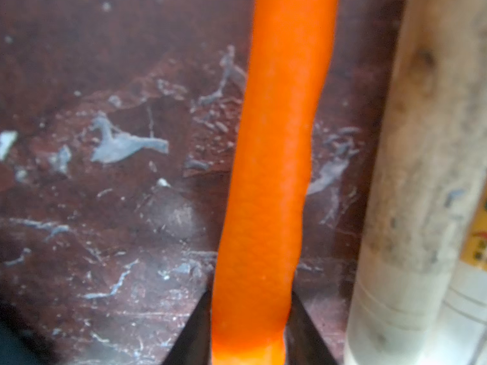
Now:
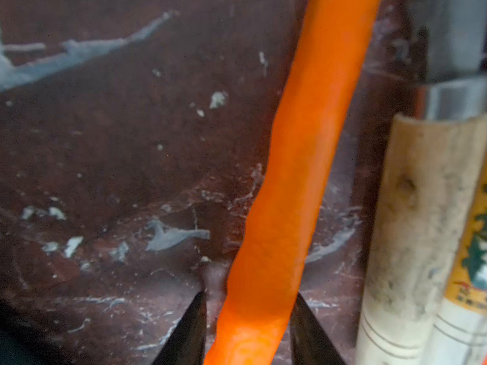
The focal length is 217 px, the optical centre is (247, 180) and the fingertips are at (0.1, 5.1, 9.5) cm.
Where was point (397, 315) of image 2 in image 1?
[399, 267]
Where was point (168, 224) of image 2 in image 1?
[118, 125]
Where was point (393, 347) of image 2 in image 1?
[391, 313]
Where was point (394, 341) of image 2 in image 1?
[393, 304]
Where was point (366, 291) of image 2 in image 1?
[362, 243]
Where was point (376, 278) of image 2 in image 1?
[375, 219]
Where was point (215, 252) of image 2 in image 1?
[174, 175]
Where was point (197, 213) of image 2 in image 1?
[152, 114]
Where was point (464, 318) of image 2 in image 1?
[482, 285]
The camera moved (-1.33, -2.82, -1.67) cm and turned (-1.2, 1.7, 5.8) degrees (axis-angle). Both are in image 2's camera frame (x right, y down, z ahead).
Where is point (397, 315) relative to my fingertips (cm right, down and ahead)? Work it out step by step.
Same point in image 1: (399, 267)
Lens distortion: small
Without the rotation = (399, 267) rotated by (1.2, -1.7, -5.8) degrees = (396, 245)
Parallax in y = 245 - 315 = -70 px
Pixels from centre = 245 - 180 = 65 px
Depth = (focal length * move down - pixels from centre * move ahead) / parallax = (217 * (-2.82) - 65 * (-1.67)) / (-70) = (-611.94 - (-108.55)) / (-70) = -503.39 / (-70) = 7.2 cm
Right of the camera ~ 5.0 cm
Down from the camera ~ 4.2 cm
Offset = (right, down, depth) - fingertips = (5.0, 4.2, 7.2) - (0.1, 5.1, 9.5) = (4.9, -0.9, -2.3) cm
Between the fingers? no
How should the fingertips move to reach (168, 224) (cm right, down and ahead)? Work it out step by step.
Same point in image 1: (118, 125)
Lens distortion: small
Without the rotation = (118, 125) rotated by (1.2, -1.7, -5.8) degrees = (103, 133)
Parallax in y = 133 - 224 = -91 px
Pixels from centre = 133 - 180 = -47 px
Depth = (focal length * move down - pixels from centre * move ahead) / parallax = (217 * (-2.82) - (-47) * (-1.67)) / (-91) = (-611.94 - 78.49) / (-91) = -690.43 / (-91) = 7.6 cm
Right of the camera = (x - centre x) * depth / focal length = (168 - 247) * 7.6 / 217 = -2.8 cm
Down from the camera = (y - centre y) * depth / focal length = (224 - 180) * 7.6 / 217 = 1.5 cm
Offset = (right, down, depth) - fingertips = (-2.8, 1.5, 7.6) - (0.1, 5.1, 9.5) = (-2.9, -3.6, -1.9) cm
Between the fingers? no
